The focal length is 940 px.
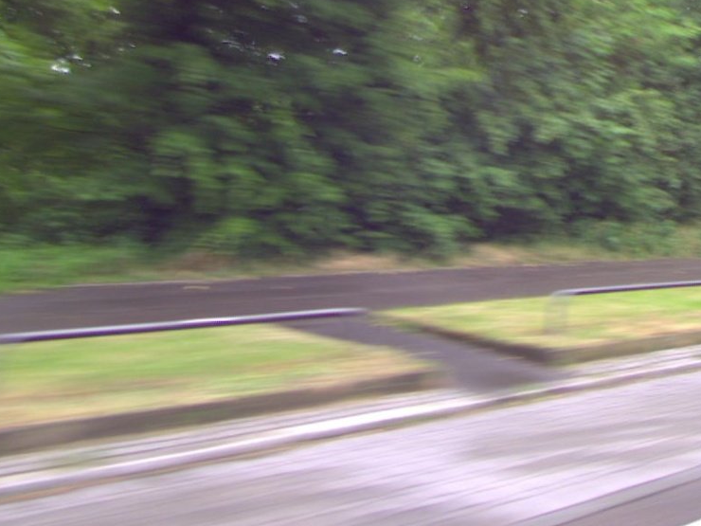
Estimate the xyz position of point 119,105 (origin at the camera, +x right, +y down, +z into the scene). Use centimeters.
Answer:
(-305, -202, 1259)

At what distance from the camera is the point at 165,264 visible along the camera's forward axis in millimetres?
13004

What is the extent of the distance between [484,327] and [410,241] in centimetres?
632

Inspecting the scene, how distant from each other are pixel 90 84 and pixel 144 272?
2.42 m

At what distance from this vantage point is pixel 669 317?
9938 mm

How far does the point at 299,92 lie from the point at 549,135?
619cm

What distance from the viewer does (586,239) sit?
18006 mm

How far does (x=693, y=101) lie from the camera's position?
21580 millimetres

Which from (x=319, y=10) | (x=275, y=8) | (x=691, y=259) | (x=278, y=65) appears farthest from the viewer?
(x=691, y=259)

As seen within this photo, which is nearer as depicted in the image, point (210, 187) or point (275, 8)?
point (210, 187)

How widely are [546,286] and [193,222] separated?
503 cm

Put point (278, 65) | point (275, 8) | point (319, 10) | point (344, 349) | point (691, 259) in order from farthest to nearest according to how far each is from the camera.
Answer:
point (691, 259) > point (275, 8) > point (278, 65) > point (319, 10) > point (344, 349)

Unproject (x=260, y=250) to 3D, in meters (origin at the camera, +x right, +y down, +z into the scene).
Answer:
(-1.29, -0.19, 13.78)

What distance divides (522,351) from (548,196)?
9.76m

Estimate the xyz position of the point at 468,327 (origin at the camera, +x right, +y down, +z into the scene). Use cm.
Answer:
(117, 61, 927)

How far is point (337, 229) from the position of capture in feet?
51.6

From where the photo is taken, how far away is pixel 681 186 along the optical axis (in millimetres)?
20463

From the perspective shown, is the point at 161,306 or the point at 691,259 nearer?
the point at 161,306

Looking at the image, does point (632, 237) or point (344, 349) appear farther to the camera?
point (632, 237)

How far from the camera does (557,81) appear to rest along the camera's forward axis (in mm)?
16625

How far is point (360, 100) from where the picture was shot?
14.4 meters

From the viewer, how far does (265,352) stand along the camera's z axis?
7.43 m

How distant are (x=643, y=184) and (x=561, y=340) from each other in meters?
11.2
